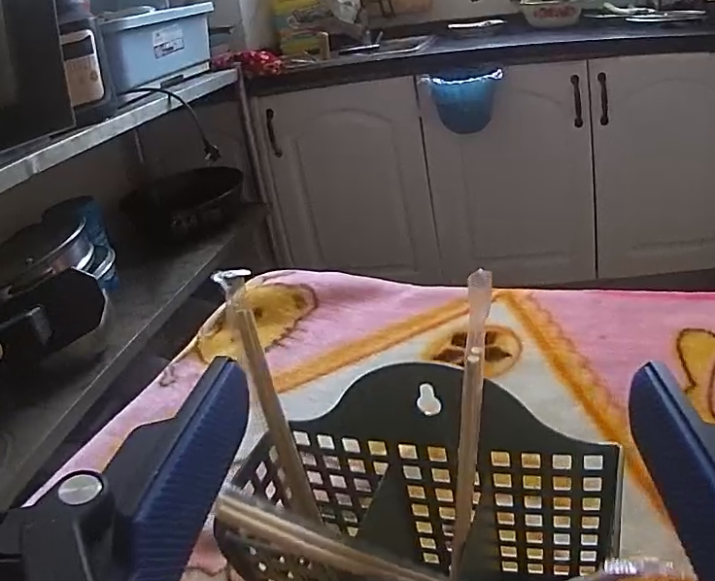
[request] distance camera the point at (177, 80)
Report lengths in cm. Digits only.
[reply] 125.2
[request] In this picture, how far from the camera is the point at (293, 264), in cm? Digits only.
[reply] 165.1
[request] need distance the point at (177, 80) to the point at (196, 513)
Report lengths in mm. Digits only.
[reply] 1315
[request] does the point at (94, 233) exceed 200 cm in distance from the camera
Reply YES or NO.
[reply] NO.
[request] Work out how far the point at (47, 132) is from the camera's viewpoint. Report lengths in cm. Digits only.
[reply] 66.0
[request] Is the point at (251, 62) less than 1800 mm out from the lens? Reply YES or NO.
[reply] YES.
